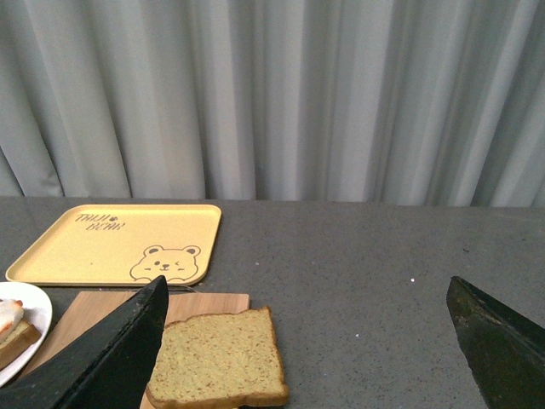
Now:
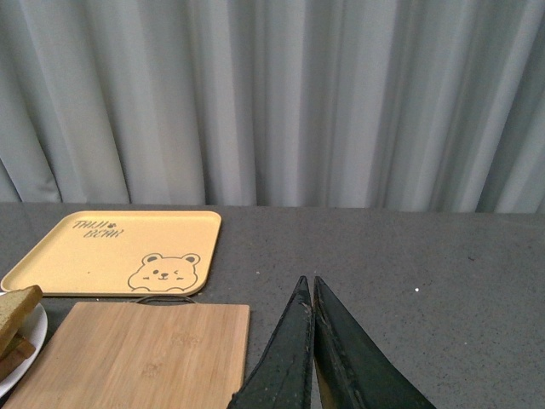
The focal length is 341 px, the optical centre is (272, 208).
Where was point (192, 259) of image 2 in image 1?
[193, 251]
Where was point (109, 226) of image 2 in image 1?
[111, 219]
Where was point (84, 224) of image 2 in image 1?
[86, 217]
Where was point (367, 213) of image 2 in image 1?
[364, 207]
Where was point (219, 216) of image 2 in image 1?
[219, 210]
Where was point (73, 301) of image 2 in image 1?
[76, 290]
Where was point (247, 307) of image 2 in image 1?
[246, 296]
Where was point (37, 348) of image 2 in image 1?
[42, 334]
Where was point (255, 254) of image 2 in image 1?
[254, 246]
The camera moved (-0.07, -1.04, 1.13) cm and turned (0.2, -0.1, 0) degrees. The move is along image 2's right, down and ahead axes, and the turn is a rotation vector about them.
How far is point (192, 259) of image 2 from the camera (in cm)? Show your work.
Same point in image 1: (193, 251)
Lens distortion: small
With the camera's turn undone = (193, 251) rotated by (-0.2, 0.1, 0) degrees = (194, 252)
Parallax in y = 252 - 259 = -7 px, too small to triangulate
Estimated depth ≈ 56.3 cm
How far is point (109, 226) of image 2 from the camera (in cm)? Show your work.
Same point in image 1: (111, 219)
Lens distortion: small
With the camera's turn undone = (111, 219) rotated by (-0.2, 0.1, 0) degrees = (112, 220)
Parallax in y = 220 - 226 = -6 px, too small to triangulate
Estimated depth ≈ 65.7 cm
